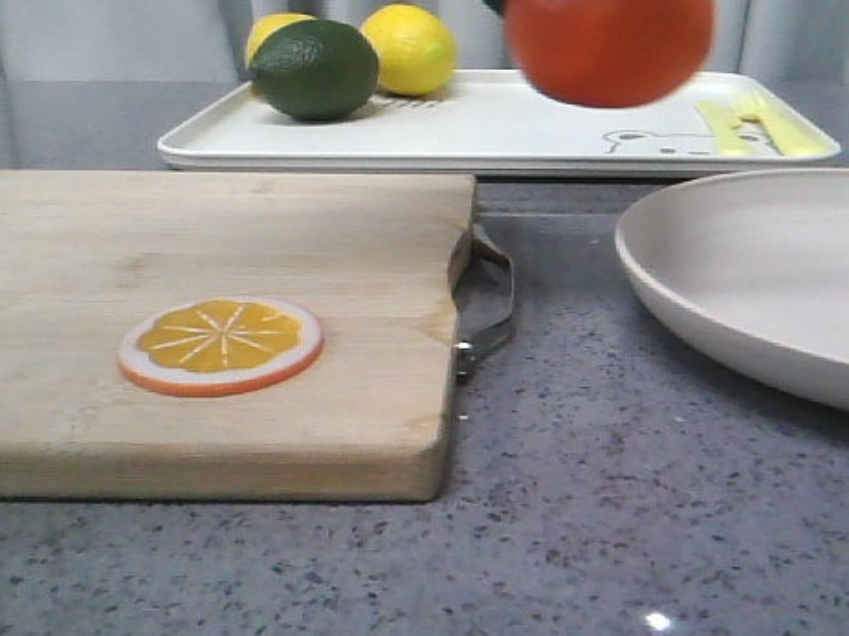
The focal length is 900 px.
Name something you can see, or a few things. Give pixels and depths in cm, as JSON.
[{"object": "green lime", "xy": [303, 70], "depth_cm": 56.5}]
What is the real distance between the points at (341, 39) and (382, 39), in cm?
6.7
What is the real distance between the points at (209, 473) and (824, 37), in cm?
72.9
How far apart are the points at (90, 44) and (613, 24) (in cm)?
60.9
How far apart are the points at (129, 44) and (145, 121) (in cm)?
6.3
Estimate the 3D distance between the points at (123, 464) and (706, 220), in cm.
25.3
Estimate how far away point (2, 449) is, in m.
0.219
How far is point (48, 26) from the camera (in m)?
0.753
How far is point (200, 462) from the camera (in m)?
0.220
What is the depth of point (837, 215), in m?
0.394
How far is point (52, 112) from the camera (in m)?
0.777
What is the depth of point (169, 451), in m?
0.219
